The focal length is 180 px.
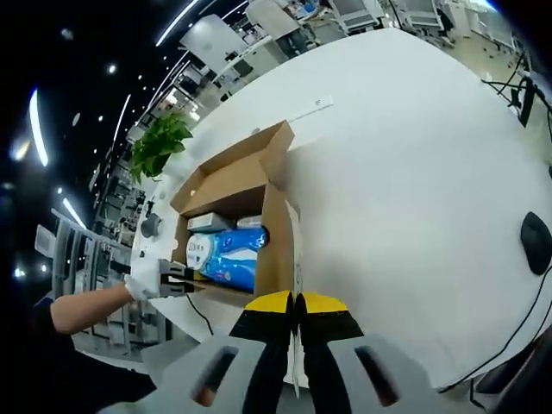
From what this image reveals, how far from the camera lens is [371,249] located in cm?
22.1

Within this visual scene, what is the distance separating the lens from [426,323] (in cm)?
14.0

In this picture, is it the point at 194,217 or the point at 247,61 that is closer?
the point at 194,217

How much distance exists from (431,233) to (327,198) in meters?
0.169

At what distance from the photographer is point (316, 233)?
0.904 ft

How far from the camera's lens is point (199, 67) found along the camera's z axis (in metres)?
3.748

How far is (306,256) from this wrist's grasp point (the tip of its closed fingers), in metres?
0.143

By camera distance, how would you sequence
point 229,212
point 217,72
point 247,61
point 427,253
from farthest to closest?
point 217,72, point 247,61, point 229,212, point 427,253

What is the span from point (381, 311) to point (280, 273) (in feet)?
0.461

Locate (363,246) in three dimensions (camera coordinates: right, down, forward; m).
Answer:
(0.099, 0.047, 0.228)

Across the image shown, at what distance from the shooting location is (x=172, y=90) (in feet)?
12.952

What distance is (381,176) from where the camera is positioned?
24.8cm

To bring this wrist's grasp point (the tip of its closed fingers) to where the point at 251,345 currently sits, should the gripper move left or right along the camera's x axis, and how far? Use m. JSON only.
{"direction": "left", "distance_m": 0.026}

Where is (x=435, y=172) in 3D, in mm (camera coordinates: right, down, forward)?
(213, -56, 198)

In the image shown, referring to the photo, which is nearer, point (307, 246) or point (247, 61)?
point (307, 246)

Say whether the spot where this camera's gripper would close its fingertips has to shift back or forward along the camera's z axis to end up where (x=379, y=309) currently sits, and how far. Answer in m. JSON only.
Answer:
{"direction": "forward", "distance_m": 0.057}

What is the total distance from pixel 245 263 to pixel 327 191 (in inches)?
6.73

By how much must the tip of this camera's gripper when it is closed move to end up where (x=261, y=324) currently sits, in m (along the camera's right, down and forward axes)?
(-0.024, -0.002, -0.055)

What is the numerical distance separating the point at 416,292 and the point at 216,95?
5.354 meters

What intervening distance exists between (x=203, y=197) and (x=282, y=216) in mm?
215

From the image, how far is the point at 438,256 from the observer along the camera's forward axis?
0.540ft

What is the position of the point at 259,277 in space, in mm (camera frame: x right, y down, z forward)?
(-34, 74, 191)

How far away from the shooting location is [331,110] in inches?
14.43

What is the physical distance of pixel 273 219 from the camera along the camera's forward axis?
233 mm

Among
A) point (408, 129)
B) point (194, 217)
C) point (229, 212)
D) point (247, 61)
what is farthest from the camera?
point (247, 61)

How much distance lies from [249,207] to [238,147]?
170 millimetres

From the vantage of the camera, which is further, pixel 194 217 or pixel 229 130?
pixel 229 130
